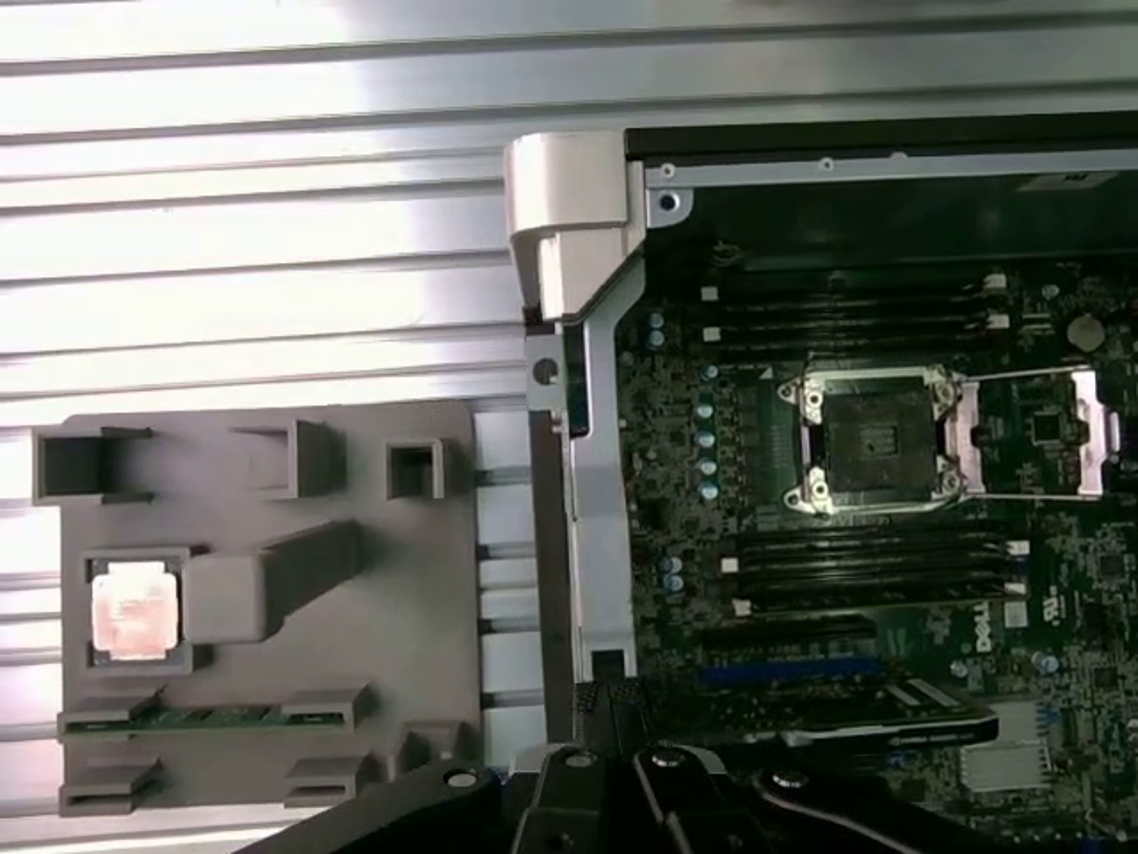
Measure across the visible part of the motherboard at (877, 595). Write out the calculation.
Real size ≈ 26.4 cm
Endpoints: (877, 269), (877, 774)
Apparent size = 774 − 269 = 505 px
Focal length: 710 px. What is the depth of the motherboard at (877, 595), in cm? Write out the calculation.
Distance = focal length × real size ÷ apparent size = 710 × 26.4 ÷ 505 = 37.1 cm
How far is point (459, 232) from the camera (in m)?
0.385
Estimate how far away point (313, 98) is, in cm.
38.5
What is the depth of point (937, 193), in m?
0.240
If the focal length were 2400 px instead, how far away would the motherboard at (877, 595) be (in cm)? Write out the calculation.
Distance = focal length × real size ÷ apparent size = 2400 × 26.4 ÷ 505 = 125.5 cm
